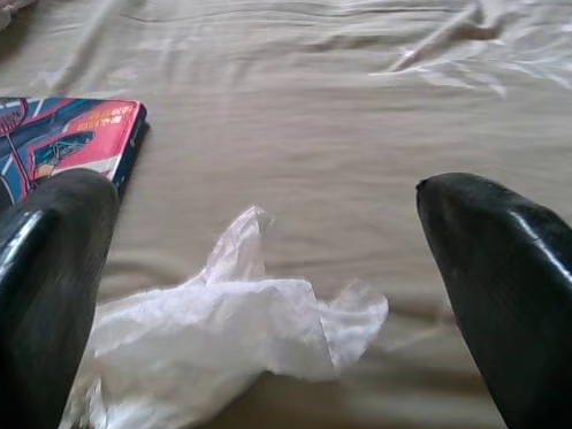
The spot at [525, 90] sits 15 in from the camera.
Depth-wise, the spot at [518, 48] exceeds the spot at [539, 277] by 14 in.
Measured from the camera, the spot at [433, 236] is 4 in away.
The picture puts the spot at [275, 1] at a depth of 17 in.
